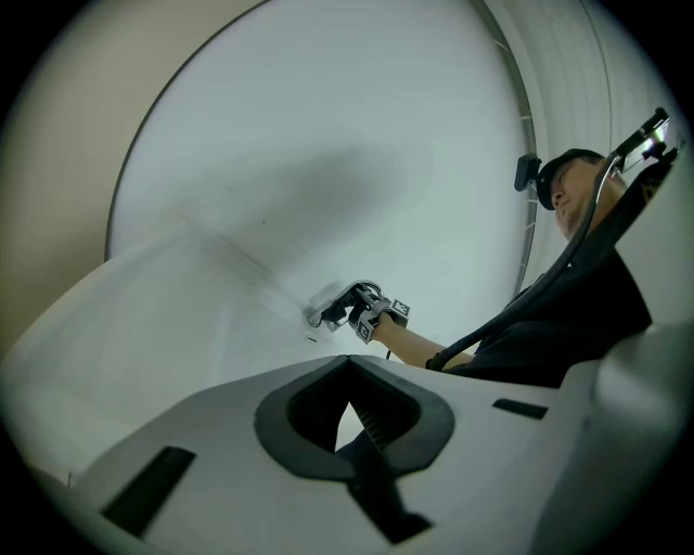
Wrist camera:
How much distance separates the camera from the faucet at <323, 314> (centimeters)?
Maybe 55.4 centimetres.
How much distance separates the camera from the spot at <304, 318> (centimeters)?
Maybe 55.9 centimetres.
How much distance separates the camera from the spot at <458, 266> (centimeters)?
Maybe 87.6 centimetres.
